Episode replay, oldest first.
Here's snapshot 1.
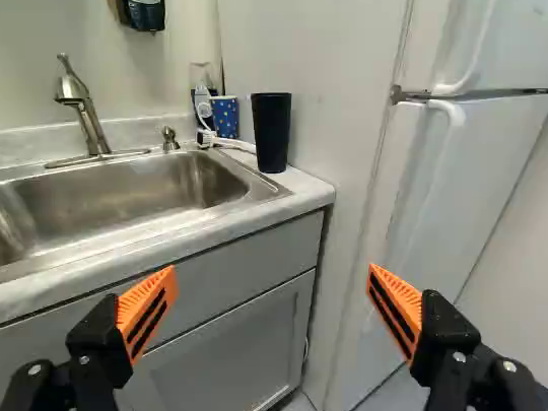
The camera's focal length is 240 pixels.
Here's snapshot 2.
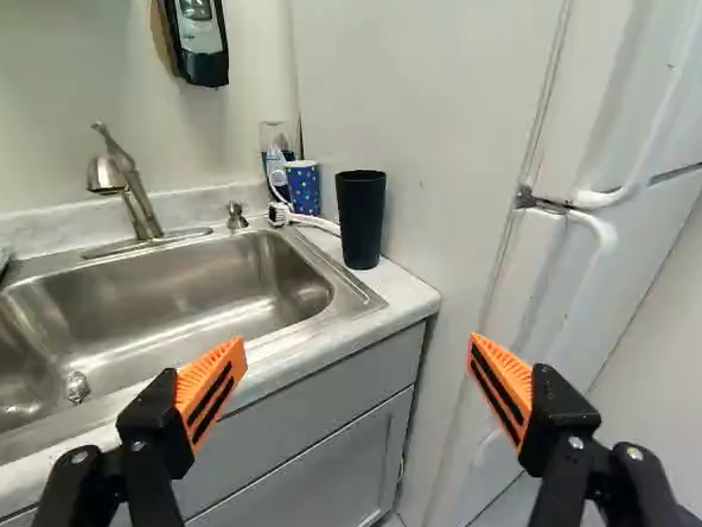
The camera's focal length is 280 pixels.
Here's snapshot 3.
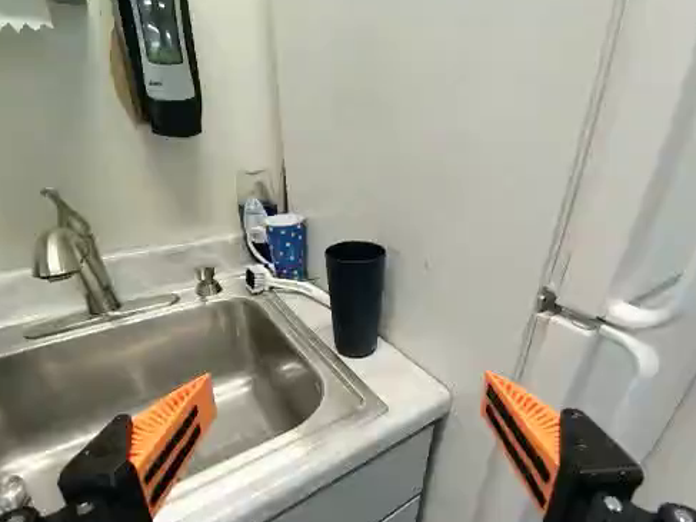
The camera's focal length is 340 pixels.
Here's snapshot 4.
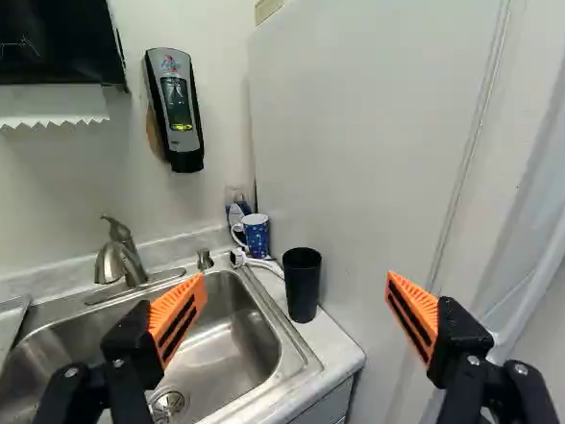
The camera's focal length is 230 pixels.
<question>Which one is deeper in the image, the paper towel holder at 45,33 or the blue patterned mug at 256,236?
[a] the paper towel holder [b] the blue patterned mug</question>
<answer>b</answer>
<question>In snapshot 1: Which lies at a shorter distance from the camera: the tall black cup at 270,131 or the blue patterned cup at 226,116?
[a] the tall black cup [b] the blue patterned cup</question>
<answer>a</answer>
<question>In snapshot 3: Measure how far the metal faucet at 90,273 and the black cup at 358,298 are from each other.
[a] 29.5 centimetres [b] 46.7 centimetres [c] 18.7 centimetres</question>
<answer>b</answer>
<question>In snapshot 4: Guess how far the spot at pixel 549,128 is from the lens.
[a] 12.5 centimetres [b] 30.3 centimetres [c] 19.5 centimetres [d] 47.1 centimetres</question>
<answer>c</answer>
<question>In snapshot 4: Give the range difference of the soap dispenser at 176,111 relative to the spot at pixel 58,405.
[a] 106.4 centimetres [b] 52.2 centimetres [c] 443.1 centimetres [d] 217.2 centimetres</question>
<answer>b</answer>
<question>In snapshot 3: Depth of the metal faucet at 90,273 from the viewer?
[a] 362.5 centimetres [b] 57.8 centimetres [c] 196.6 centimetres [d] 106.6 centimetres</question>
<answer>b</answer>
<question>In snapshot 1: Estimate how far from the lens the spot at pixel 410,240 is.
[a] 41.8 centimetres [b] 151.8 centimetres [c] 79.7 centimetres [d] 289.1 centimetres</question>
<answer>a</answer>
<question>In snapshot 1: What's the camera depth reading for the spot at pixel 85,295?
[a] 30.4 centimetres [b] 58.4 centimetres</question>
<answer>a</answer>
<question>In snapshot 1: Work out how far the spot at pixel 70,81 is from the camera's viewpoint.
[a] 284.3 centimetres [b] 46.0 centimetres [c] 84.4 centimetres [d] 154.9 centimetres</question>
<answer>b</answer>
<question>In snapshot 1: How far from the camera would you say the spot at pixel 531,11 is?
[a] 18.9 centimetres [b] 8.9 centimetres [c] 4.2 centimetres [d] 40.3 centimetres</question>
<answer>d</answer>
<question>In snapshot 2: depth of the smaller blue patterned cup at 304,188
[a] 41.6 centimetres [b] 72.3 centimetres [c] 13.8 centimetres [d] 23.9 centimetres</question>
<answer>b</answer>
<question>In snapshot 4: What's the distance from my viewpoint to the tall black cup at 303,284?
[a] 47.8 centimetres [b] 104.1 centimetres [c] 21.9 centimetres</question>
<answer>a</answer>
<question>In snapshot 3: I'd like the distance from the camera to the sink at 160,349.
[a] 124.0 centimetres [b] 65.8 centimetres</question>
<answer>b</answer>
